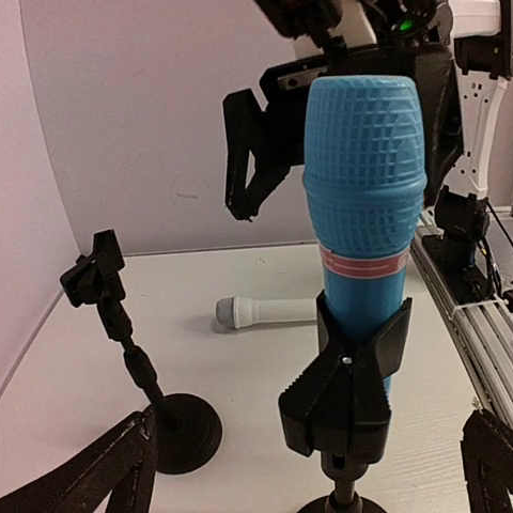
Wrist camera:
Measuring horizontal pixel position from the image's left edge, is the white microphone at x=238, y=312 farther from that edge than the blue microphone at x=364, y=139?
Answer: No.
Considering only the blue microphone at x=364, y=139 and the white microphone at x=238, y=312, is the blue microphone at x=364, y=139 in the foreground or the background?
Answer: The foreground.
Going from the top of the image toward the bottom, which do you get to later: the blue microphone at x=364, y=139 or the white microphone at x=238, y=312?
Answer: The white microphone.
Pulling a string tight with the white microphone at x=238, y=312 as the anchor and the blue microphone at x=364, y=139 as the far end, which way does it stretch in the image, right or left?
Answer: Right.
